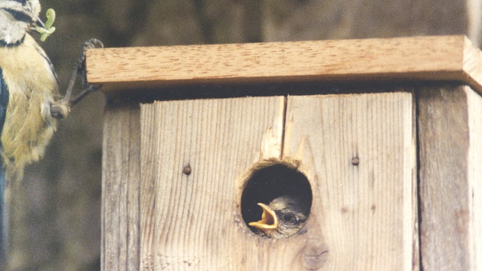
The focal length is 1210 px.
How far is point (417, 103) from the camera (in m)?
0.426
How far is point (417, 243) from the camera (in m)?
0.417
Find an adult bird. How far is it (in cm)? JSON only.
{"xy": [7, 91], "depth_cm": 53.1}
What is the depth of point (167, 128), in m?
0.432
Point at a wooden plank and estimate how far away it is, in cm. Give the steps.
Pixel: (279, 63)
Endpoints: (86, 69), (462, 57)
Apparent size = √((462 − 86)² + (69 − 57)²) = 376 px
Physical size ≈ 13.1 cm
Depth = focal length × physical size / apparent size = 1210 × 13.1 / 376 = 42.2 cm
